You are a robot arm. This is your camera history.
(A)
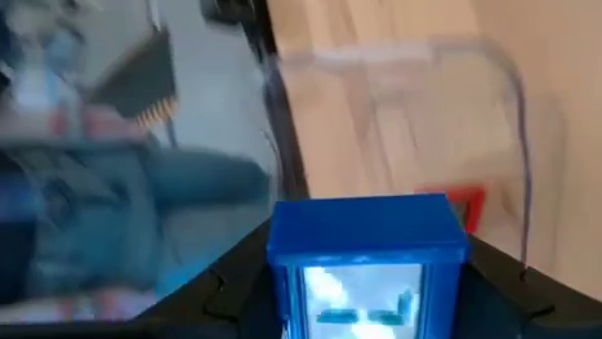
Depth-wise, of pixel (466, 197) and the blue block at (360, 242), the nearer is the blue block at (360, 242).
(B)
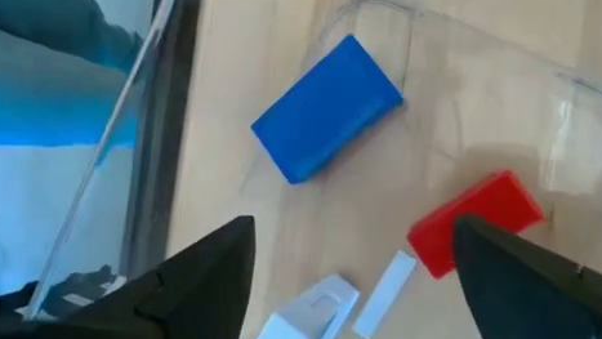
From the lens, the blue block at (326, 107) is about 182 millimetres away.
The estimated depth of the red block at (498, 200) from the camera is 145 millimetres.
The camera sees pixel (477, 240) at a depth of 91 millimetres.
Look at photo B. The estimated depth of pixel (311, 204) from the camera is 203 millimetres.
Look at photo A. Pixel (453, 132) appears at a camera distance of 284 millimetres.
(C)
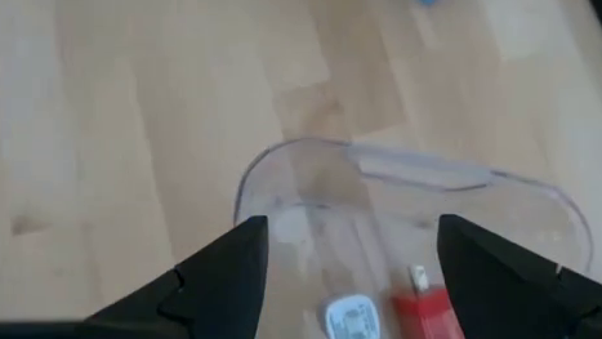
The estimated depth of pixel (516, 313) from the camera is 71 millimetres.
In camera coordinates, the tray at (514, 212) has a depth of 302 millimetres.
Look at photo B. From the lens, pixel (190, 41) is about 235 millimetres away.
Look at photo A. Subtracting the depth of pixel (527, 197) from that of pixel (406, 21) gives 56 millimetres.
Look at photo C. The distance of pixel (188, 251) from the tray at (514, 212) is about 234 millimetres.
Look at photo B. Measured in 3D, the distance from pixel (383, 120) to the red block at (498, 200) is 64 millimetres.
